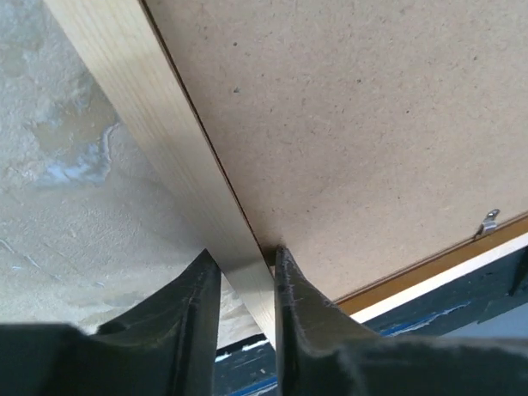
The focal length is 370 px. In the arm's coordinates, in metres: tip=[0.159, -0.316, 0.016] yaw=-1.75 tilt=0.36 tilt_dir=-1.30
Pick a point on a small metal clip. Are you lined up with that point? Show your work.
Small metal clip: pixel (488, 224)
Going straight down, the gripper lands at: (248, 253)
Offset right in the picture ≈ 0.130 m
Offset up in the picture ≈ -0.021 m (as if seen from straight overhead; perspective puts the point's pixel above the landing spot)
Picture right, in the arm's axes = (cos(yaw), sin(yaw)) = (cos(-1.75), sin(-1.75)) = (-0.178, -0.984)
Picture up, in the arm's axes = (-sin(yaw), cos(yaw)) = (0.984, -0.178)
Move = offset right · picture right + offset up · picture up = 0.130 · (-0.178, -0.984) + (-0.021) · (0.984, -0.178) = (-0.044, -0.124) m
Goal = tip + move = (0.159, -0.316) + (-0.044, -0.124) = (0.115, -0.440) m
Distance to move = √((-0.044)² + (-0.124)²) = 0.132 m
Lined up (within 0.02 m)? 0.132 ≥ 0.02, so no
